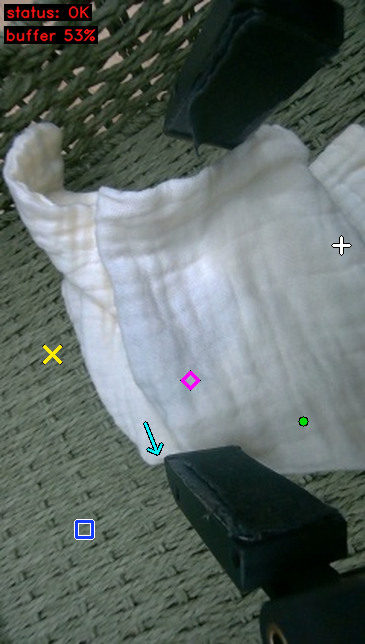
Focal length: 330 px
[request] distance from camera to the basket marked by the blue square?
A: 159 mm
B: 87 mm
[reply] A
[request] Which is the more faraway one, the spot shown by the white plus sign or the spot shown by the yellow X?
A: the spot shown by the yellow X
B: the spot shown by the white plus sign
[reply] A
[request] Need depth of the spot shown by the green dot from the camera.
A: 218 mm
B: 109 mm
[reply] B
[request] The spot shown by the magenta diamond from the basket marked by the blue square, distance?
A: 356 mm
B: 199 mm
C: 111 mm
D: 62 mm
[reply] C
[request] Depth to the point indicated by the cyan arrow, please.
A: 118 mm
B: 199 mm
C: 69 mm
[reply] A
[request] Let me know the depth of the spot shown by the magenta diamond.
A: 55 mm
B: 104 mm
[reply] B
